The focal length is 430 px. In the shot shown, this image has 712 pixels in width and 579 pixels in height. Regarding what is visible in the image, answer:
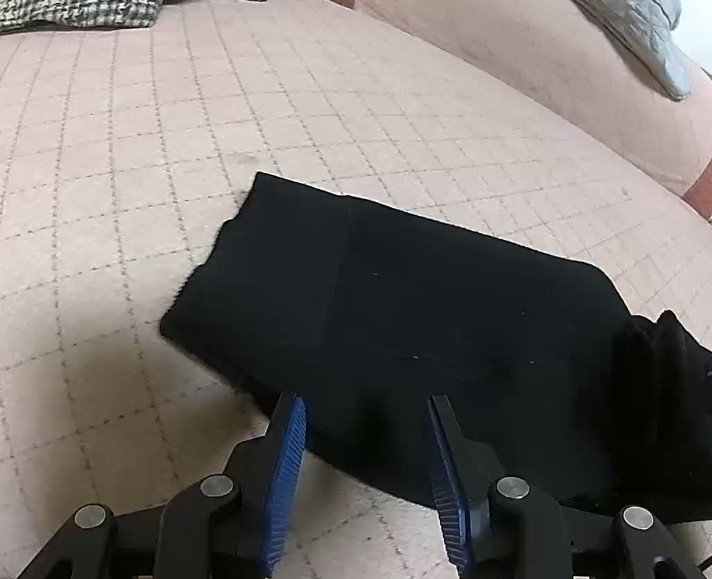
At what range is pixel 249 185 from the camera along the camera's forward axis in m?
0.236

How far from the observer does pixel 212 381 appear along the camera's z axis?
161mm

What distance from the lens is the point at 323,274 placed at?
173 mm

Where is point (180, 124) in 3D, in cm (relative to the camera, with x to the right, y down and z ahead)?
(-11.5, -10.9, 25.0)

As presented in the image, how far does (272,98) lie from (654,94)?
57.1 cm

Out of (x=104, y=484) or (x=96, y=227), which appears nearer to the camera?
(x=104, y=484)

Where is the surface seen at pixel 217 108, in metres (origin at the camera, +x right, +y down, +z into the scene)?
(-0.098, -0.128, 0.272)

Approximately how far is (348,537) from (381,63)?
1.389 ft

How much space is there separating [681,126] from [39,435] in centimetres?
80.3

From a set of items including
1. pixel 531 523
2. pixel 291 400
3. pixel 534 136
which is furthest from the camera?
pixel 534 136

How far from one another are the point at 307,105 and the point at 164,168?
0.433 feet

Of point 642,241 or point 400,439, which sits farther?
point 642,241

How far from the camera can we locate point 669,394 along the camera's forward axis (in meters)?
0.175

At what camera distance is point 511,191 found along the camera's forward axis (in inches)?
12.99

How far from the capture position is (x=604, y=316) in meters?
0.212

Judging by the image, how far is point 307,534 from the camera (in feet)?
0.451

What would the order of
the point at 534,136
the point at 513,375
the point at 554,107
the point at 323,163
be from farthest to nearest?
the point at 554,107 > the point at 534,136 > the point at 323,163 > the point at 513,375

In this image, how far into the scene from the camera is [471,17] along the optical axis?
0.510m

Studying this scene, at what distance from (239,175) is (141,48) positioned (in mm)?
196

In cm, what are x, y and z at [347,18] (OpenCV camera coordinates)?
(-1.2, -35.5, 47.7)

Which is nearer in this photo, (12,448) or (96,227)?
(12,448)

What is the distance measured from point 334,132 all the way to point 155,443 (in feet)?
0.782

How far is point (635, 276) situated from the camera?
1.082ft
